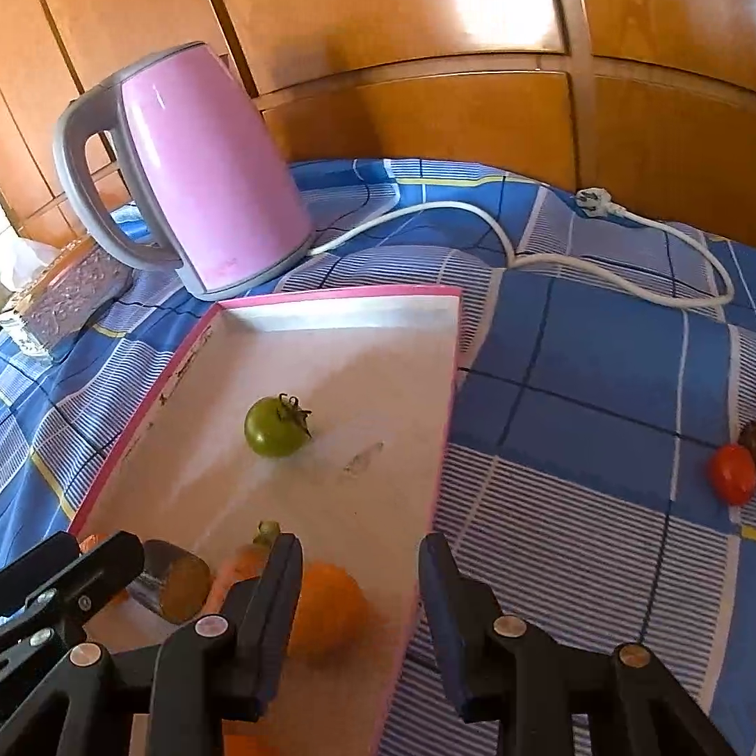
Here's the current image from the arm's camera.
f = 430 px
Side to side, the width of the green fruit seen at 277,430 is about thirty-three millimetres.
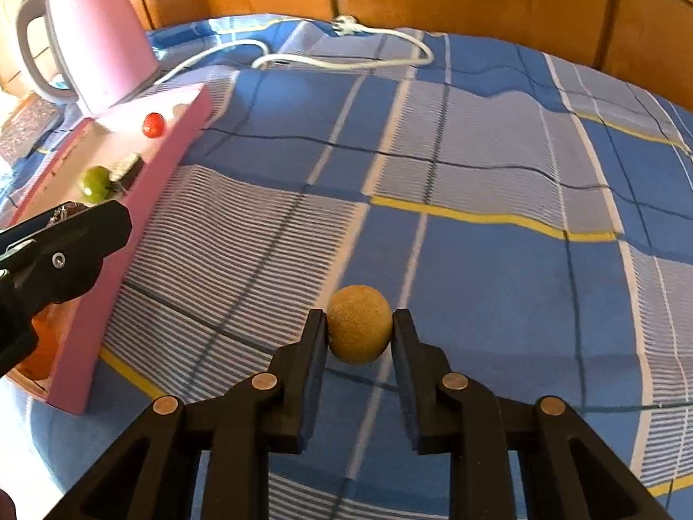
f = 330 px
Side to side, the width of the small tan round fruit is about twenty-three millimetres.
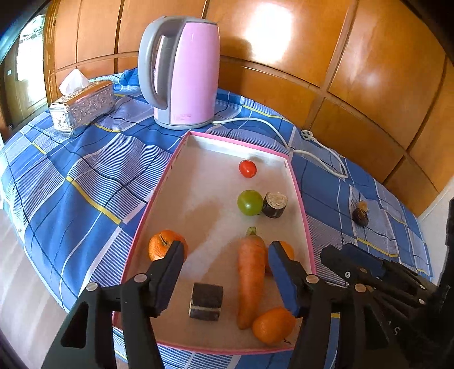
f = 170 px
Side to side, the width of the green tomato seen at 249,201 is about thirty-two millimetres.
